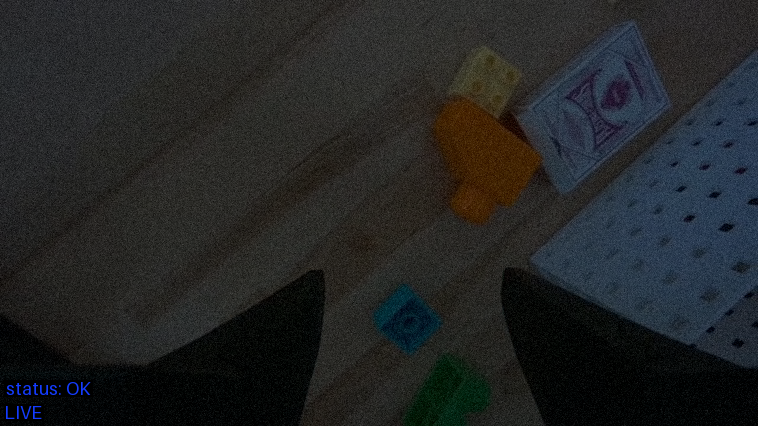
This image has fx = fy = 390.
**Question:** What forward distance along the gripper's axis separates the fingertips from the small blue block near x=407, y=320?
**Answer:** about 11.8 cm

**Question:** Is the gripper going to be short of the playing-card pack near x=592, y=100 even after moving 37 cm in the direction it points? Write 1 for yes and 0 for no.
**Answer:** 0

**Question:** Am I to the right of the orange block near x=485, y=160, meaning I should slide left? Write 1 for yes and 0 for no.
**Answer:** 0

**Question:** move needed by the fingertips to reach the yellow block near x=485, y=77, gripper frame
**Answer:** right by 5.0 cm / up by 5.6 cm / forward by 14.5 cm

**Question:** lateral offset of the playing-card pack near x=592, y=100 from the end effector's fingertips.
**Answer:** right by 12.5 cm

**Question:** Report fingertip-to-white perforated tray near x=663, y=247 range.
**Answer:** about 17.7 cm

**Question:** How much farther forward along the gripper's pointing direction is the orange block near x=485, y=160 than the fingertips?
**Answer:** about 12.8 cm

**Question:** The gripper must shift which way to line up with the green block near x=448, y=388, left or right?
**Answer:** right

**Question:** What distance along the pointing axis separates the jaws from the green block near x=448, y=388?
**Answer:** about 11.5 cm

